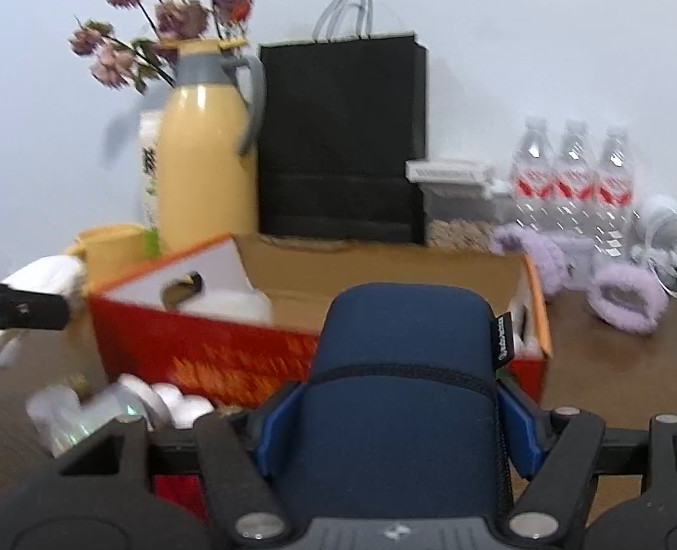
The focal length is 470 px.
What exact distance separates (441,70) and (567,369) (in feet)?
1.657

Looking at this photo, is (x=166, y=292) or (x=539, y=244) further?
(x=539, y=244)

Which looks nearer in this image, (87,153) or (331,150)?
(331,150)

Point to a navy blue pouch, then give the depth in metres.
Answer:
(405,391), 0.109 metres

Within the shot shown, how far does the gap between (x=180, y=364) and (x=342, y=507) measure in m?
0.245

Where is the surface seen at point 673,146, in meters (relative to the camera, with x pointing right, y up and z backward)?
(0.508, 0.202, -0.561)

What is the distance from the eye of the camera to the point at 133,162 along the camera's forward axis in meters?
0.899

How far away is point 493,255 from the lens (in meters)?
0.434

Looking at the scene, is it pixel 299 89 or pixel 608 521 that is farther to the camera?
pixel 299 89

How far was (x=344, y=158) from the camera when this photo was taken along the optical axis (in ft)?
2.086

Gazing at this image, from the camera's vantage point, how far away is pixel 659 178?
1.912ft

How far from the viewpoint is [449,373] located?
113mm

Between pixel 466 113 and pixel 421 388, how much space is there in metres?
0.643

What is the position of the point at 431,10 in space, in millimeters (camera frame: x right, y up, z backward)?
(133, 416, -636)

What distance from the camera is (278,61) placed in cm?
64.3

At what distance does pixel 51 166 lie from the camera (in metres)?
0.995

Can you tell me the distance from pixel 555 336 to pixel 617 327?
3.18 inches

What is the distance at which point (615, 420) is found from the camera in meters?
0.269
